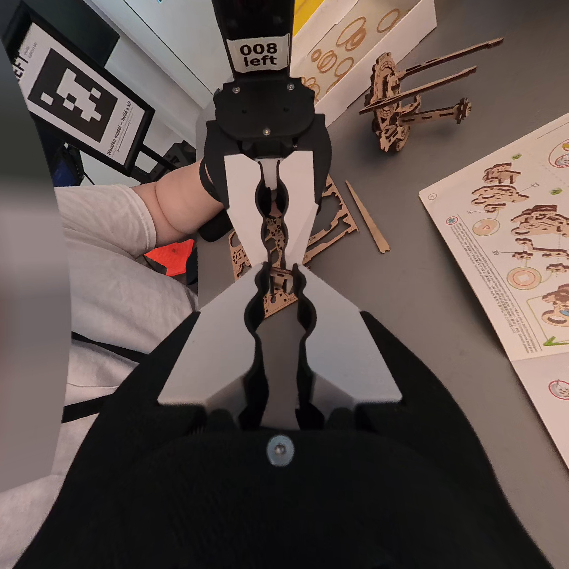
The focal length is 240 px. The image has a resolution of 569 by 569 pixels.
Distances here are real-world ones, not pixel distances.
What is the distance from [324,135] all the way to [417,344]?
0.173 m

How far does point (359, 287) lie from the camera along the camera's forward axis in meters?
0.229

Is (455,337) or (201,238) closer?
(455,337)

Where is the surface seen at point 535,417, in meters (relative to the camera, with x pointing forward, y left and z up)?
(0.140, -0.147, -0.078)

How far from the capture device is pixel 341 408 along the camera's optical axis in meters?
0.061

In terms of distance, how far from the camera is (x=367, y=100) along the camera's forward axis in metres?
0.208

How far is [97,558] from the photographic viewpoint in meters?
0.038

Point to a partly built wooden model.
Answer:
(397, 101)

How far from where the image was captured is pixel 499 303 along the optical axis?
0.151 metres

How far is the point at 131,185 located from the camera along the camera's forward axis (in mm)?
2356

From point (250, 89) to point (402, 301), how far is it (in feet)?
0.667

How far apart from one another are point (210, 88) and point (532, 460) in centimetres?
310.6

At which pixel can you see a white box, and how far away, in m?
(354, 52), 0.324 m

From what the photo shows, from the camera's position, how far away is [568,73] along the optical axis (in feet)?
0.574

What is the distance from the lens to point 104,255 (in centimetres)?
32.8

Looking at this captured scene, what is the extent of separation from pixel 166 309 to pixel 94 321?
9.0cm

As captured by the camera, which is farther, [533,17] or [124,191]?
[124,191]

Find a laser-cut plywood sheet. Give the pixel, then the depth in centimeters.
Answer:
(338, 217), 25.8 centimeters

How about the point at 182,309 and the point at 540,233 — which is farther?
the point at 182,309

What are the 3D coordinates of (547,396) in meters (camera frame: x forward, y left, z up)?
(0.137, -0.151, -0.064)

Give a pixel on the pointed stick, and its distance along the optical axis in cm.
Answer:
(366, 215), 24.2 cm
